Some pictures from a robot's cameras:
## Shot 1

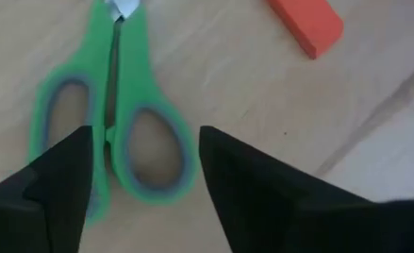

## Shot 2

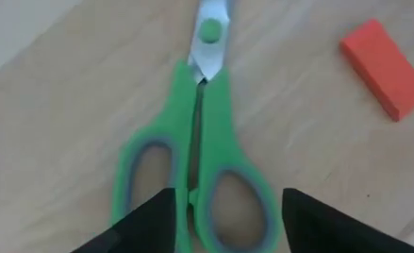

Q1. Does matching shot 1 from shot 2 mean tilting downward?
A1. yes

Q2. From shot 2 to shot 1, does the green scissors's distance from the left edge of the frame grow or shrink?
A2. shrink

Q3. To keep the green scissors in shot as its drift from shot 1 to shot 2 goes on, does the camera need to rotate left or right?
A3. right

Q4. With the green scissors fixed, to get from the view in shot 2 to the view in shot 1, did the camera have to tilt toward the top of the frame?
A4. no

